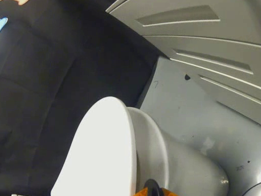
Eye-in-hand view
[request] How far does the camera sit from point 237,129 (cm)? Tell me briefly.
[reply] The camera is 50.5cm from point 237,129.
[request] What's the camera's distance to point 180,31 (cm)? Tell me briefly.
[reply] 24.7cm from the camera.
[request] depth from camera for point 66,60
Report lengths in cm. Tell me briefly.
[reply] 87.4cm, roughly.
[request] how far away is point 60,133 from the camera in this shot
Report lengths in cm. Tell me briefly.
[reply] Somewhere near 91.4cm.
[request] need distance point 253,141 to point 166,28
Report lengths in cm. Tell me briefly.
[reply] Looks like 49.0cm.
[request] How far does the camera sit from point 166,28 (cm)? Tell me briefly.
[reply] Roughly 27.2cm.
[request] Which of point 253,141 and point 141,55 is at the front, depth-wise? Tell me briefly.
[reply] Closer: point 253,141
